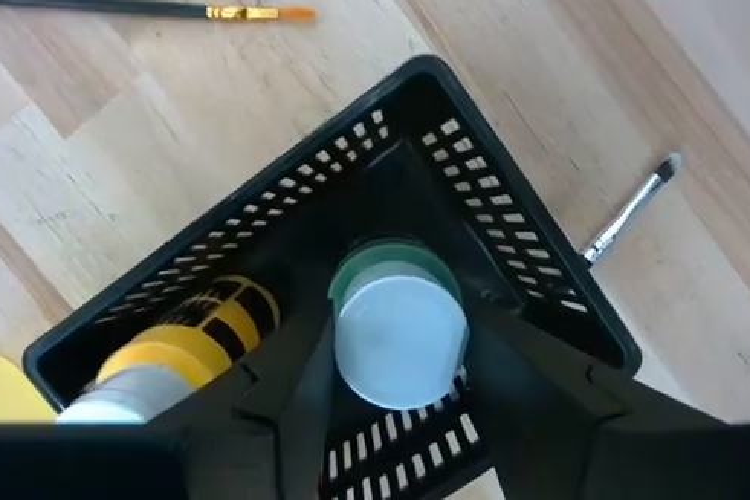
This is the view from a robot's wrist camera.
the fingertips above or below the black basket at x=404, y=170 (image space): below
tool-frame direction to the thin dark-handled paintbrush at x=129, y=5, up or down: up
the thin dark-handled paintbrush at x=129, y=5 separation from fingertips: 16.0 cm
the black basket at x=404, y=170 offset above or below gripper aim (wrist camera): 1.2 cm up
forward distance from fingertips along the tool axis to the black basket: 9.0 cm
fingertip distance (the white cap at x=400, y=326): 1.5 cm
